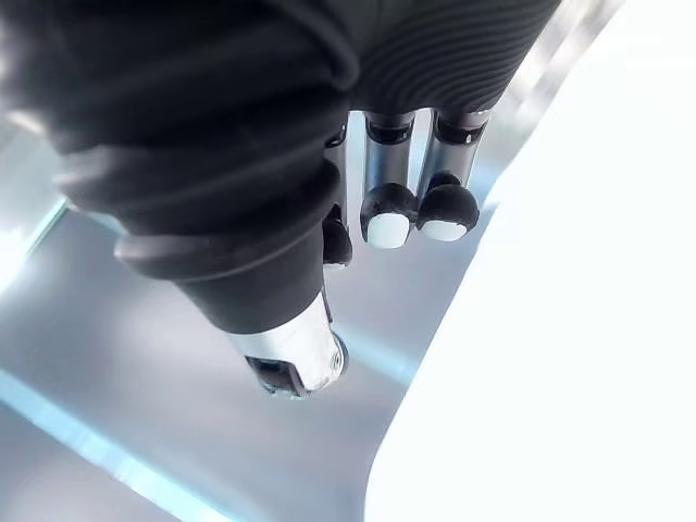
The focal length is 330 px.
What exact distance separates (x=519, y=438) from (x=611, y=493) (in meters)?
0.19

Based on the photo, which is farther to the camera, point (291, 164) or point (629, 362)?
point (629, 362)

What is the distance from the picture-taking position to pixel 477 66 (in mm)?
75

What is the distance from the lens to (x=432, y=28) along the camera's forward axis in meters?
0.06

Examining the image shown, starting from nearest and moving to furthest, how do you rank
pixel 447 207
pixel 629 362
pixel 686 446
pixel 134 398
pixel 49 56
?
1. pixel 49 56
2. pixel 447 207
3. pixel 686 446
4. pixel 629 362
5. pixel 134 398

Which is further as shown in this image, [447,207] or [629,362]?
[629,362]

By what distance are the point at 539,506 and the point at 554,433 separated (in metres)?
0.08

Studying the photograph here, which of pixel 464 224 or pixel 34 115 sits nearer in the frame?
pixel 34 115

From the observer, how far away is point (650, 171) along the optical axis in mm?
415

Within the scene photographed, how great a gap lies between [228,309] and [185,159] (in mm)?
31

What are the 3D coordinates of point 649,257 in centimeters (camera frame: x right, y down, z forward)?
(33.1, -1.7, 35.0)

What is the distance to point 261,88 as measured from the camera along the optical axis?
0.05m

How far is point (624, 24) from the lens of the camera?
64.4 cm

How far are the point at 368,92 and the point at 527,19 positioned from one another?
0.114 ft

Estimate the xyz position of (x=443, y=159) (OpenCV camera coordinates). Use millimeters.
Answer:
(42, -46, 133)

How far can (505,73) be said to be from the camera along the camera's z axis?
0.08 meters

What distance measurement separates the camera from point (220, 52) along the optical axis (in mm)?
45

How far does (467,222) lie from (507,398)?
0.51 m

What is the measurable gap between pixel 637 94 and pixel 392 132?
664mm

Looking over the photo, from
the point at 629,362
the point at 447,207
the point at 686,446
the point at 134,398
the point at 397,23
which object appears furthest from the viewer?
the point at 134,398

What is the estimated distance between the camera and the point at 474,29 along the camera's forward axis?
6.5cm

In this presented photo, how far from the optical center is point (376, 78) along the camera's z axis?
2.87 inches

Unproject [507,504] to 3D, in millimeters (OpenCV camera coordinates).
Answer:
(208, 286, 407)
